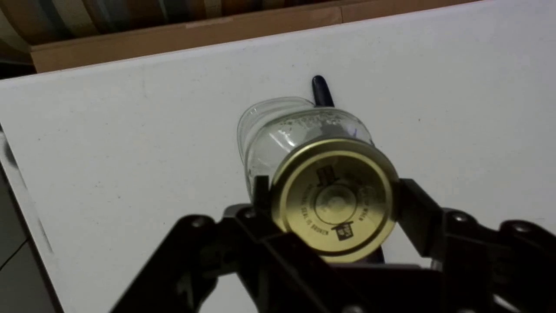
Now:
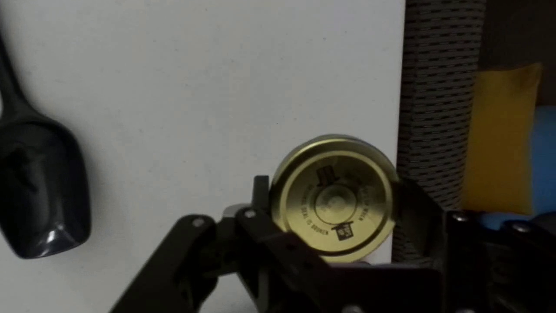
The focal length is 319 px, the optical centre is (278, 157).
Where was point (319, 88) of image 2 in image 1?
[515, 188]
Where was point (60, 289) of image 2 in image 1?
out of view
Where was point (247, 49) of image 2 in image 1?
[468, 172]
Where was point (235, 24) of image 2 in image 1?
[461, 158]
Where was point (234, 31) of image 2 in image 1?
[461, 163]
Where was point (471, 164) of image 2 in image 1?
out of view
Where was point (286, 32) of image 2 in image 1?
[494, 157]
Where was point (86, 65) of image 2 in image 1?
hidden
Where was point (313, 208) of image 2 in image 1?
moved
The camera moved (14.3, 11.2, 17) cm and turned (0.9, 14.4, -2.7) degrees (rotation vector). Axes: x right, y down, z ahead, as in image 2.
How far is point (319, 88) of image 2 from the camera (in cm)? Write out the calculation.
Same point in image 1: (515, 188)
Lens distortion: small
Without the rotation = (515, 188) rotated by (-0.9, -14.4, 2.7) degrees = (407, 197)
Parallax in y = 197 − 88 = 109 px
Pixels from centre = 197 − 157 = 40 px
Depth = (focal length × move down − pixels from centre × move ahead) ÷ parallax = (319 × 11.2 − 40 × 17) ÷ 109 = (3572.8 − 680) ÷ 109 = 2892.8 ÷ 109 = 26.5 cm
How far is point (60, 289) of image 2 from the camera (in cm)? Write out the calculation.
Same point in image 1: out of view, so can't triangulate
Estimated depth ≈ 23.1 cm
